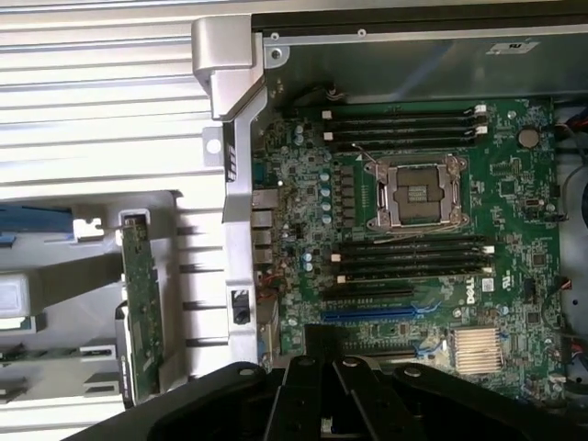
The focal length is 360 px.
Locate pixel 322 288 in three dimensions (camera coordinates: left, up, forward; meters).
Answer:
(-0.027, -0.063, 0.359)

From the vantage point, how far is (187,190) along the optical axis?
1.238 ft

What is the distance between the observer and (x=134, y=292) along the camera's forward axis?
30.8cm

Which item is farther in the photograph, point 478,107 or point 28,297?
point 478,107

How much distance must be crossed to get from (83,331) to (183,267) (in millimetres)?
122

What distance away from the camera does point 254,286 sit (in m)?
0.21

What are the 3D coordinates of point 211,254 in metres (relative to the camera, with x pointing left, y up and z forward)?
(0.086, -0.031, 0.379)

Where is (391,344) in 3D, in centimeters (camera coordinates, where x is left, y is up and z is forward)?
(-9.7, -11.9, 36.1)

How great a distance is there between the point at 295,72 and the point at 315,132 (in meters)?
0.10

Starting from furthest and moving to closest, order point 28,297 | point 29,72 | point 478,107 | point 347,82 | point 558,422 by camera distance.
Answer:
point 29,72
point 478,107
point 347,82
point 28,297
point 558,422

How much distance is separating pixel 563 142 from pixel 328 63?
27.9 centimetres

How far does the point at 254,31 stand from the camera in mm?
206

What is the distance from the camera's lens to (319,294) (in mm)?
359

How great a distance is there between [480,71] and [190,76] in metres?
0.27

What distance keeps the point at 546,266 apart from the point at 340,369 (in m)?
0.35

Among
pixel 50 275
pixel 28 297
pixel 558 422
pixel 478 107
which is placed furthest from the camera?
pixel 478 107

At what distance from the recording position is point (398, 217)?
0.35 metres

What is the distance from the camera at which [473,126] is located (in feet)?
1.13

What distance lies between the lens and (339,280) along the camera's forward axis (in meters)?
0.34

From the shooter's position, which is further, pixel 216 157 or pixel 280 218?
pixel 280 218

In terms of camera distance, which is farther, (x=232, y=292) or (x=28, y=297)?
(x=28, y=297)

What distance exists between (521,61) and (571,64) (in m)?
0.05

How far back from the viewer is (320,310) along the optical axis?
0.36 m
